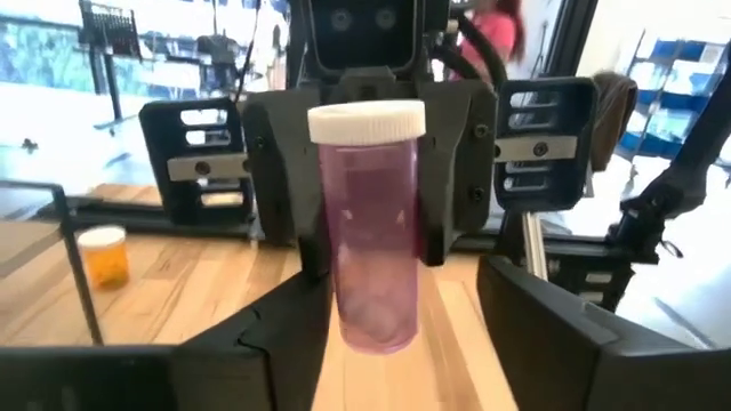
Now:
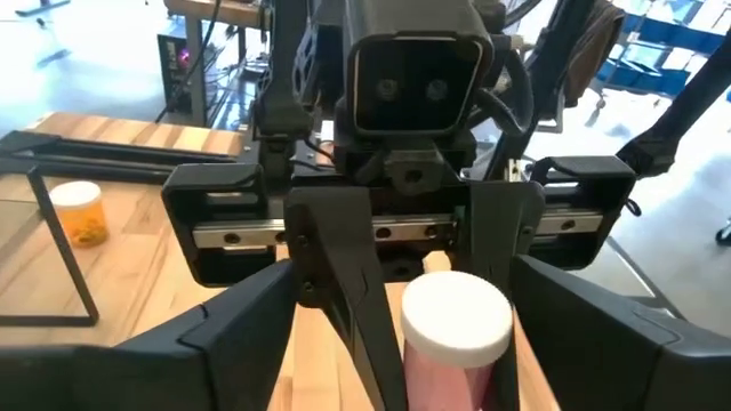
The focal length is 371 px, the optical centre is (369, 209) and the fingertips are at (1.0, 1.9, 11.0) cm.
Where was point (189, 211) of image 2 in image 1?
[164, 137]
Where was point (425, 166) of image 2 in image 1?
[378, 81]
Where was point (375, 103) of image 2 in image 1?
[331, 36]
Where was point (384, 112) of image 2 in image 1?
[342, 48]
